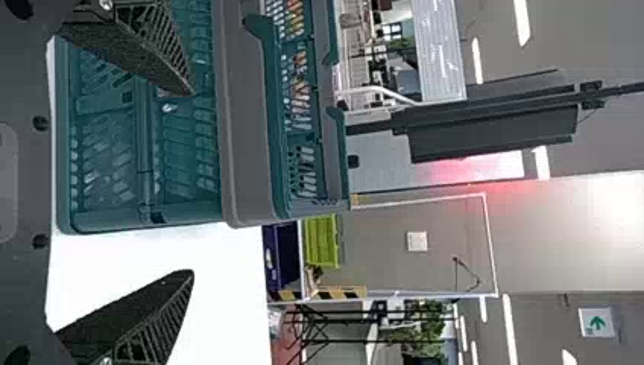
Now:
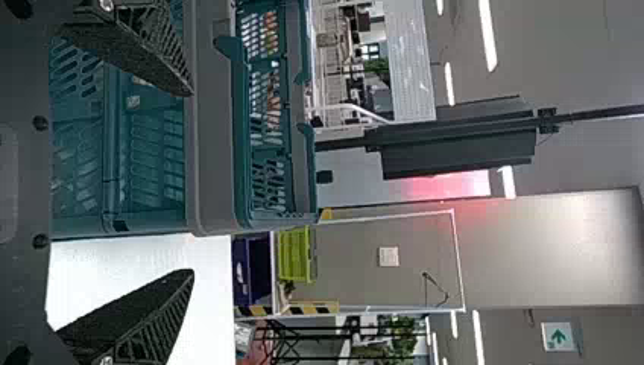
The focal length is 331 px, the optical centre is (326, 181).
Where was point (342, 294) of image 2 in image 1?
[369, 279]
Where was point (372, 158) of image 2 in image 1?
[400, 142]
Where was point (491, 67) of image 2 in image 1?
[523, 41]
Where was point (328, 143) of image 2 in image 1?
[353, 128]
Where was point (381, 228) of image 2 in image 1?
[409, 213]
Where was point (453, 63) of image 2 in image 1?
[481, 38]
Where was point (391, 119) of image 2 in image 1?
[418, 100]
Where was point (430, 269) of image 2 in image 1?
[461, 254]
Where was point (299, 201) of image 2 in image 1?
[331, 188]
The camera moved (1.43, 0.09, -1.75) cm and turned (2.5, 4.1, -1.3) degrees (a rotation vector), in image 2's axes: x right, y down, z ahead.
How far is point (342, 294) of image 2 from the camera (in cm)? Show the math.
Match in image 1: (369, 279)
Lens distortion: small
Without the rotation = (369, 279) rotated by (-2.5, -4.1, 1.3) degrees = (343, 295)
Parallax in x = 343 − 342 = 1 px, too small to triangulate
Estimated depth ≈ 224.4 cm
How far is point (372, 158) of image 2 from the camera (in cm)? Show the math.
Match in image 1: (400, 142)
Lens distortion: small
Without the rotation = (400, 142) rotated by (-2.5, -4.1, 1.3) degrees = (376, 158)
Parallax in x = 376 − 372 = 4 px, too small to triangulate
Estimated depth ≈ 233.4 cm
